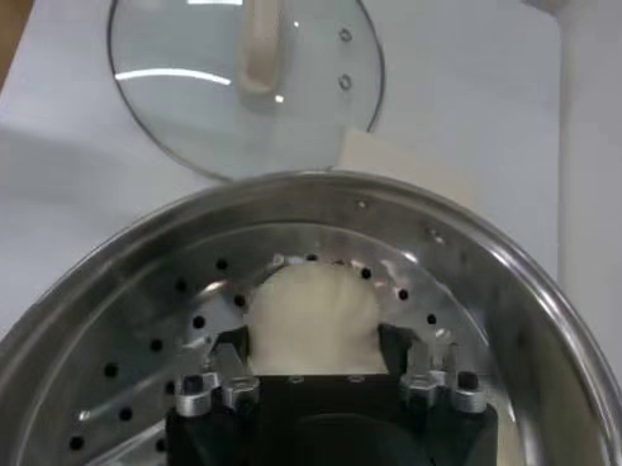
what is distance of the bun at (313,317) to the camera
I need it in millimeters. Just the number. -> 226
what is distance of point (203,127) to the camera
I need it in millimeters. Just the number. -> 406
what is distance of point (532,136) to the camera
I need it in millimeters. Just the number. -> 514
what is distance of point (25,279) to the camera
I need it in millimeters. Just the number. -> 337
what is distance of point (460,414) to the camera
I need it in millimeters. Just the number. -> 145
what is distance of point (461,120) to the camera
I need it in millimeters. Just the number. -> 490
